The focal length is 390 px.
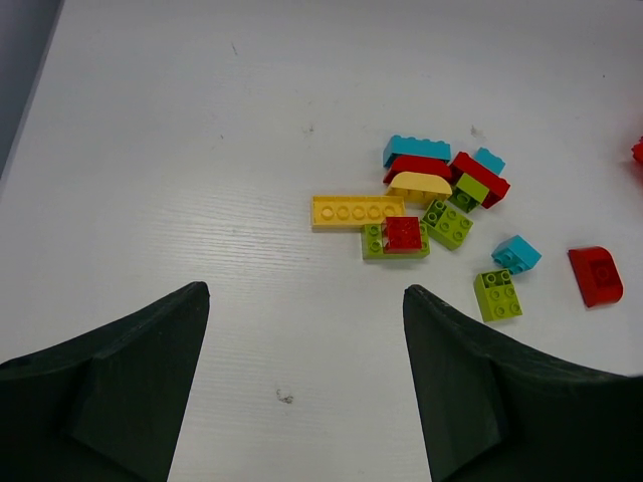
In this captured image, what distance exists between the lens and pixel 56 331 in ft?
1.106

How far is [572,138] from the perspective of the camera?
46.4cm

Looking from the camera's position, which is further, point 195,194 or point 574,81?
point 574,81

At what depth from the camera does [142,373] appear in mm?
95

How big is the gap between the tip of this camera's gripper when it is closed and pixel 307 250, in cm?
23.6

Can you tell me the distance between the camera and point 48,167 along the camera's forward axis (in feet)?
1.238

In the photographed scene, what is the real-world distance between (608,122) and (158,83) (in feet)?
1.748

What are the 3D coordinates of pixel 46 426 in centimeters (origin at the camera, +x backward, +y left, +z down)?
(-6.3, 4.4, 2.9)

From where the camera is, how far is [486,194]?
1.282ft

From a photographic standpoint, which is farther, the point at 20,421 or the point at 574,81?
the point at 574,81

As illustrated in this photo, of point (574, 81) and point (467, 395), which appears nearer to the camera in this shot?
point (467, 395)

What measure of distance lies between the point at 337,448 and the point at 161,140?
0.340 meters

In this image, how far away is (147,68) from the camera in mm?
421

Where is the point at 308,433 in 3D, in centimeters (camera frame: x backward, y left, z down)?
(-33.9, 0.7, 16.1)

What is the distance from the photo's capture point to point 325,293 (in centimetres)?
37.5

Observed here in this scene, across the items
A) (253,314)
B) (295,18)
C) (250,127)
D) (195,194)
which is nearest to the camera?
(253,314)

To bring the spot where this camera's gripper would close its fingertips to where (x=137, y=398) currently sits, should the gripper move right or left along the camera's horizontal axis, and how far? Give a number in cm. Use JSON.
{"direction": "left", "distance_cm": 3.7}

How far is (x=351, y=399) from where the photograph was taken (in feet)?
1.150

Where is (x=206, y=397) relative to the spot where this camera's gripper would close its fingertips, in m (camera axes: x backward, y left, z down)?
(-0.188, 0.090, 0.112)

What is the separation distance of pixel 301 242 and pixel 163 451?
11.30 inches

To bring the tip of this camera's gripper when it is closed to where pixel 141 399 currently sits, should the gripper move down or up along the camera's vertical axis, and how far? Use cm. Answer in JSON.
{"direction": "down", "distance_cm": 2.0}

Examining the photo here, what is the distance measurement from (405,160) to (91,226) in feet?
1.010

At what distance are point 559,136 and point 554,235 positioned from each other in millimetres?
129

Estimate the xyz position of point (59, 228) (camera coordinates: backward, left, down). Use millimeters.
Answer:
(-362, 240, -18)

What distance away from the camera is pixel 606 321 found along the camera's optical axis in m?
0.401

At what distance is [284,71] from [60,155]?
248 mm

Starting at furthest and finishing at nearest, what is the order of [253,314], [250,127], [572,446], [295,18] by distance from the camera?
[295,18]
[250,127]
[253,314]
[572,446]
